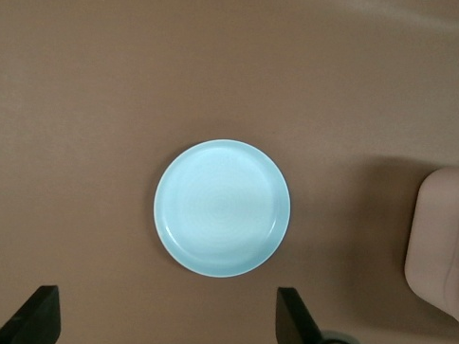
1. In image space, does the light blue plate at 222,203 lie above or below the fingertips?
The light blue plate at 222,203 appears above the fingertips in the photo.
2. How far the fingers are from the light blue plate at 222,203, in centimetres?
Estimated at 35.0 centimetres.
